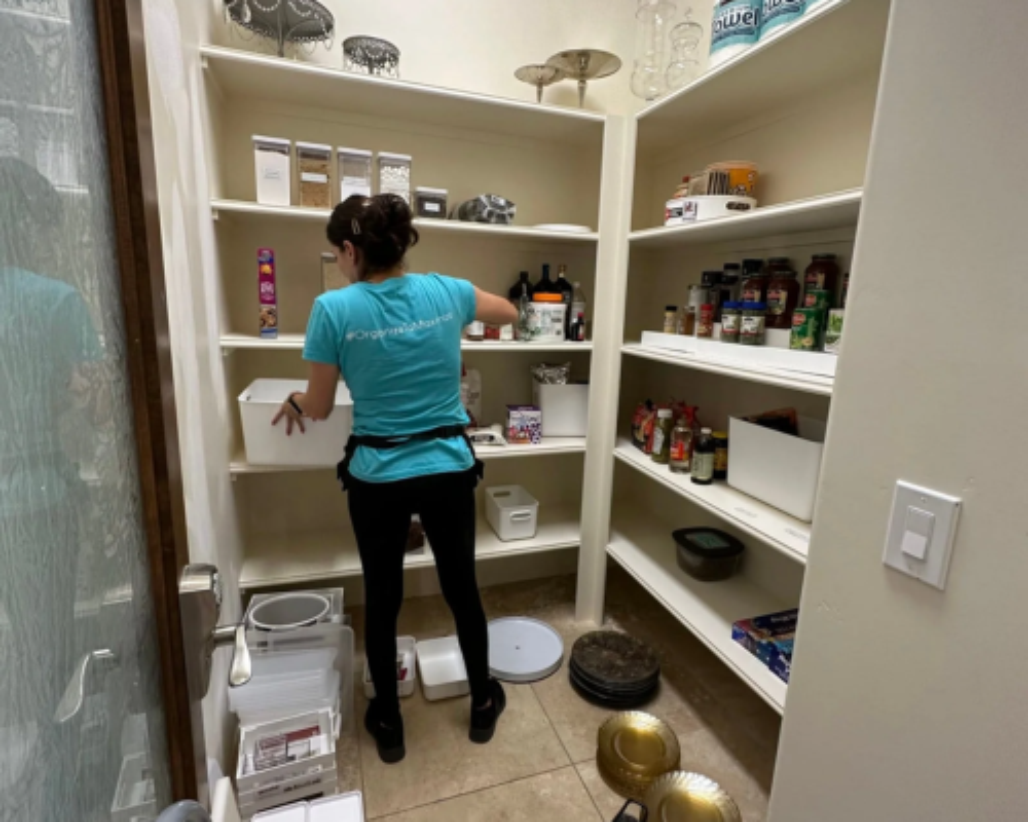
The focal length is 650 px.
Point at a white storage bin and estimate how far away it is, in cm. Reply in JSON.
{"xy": [295, 444], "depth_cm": 164.0}
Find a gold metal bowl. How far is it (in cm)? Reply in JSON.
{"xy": [636, 746], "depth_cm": 157.7}
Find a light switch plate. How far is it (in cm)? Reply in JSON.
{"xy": [920, 527], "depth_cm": 84.8}
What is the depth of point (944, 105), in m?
0.81
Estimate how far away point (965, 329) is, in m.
0.80
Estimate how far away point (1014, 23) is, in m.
0.75
